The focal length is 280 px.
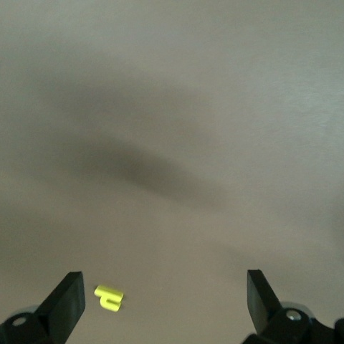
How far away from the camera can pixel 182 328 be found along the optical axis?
1.120ft

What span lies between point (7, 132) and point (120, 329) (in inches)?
10.65

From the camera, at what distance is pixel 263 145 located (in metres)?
0.269

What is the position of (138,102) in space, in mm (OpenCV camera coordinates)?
(-32, -68, 273)

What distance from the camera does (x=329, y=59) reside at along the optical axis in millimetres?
241

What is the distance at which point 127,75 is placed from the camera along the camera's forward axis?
0.877 feet

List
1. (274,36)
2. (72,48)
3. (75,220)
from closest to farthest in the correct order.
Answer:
(274,36) < (72,48) < (75,220)

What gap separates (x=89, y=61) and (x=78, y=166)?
10.6 centimetres

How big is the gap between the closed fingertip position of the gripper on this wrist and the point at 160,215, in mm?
140

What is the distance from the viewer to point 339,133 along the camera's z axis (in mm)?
256

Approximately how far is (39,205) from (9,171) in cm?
4.9

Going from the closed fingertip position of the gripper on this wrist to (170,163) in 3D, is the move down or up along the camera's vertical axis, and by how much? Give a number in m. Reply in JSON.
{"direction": "up", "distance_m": 0.069}

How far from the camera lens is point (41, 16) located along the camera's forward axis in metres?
0.263

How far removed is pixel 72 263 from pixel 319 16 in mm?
361

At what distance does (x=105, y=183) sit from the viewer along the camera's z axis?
30.1cm

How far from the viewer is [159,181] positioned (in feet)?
0.960

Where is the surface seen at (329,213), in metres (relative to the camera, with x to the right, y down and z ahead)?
(0.163, 0.043, 0.278)

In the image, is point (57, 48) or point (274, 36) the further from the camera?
point (57, 48)

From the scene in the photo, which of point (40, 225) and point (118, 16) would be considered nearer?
point (118, 16)

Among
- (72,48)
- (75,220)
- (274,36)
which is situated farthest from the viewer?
(75,220)

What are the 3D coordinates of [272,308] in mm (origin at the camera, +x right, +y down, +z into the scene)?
(41, 56, 111)

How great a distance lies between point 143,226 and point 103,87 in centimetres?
15.1

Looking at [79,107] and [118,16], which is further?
[79,107]

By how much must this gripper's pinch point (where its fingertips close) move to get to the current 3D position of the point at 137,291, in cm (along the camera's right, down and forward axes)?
(-3.8, 8.3, 17.0)

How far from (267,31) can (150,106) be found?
0.411ft

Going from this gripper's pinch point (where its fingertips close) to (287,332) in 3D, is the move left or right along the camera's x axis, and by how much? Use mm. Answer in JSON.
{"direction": "right", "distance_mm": 43}

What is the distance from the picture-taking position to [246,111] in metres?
0.262
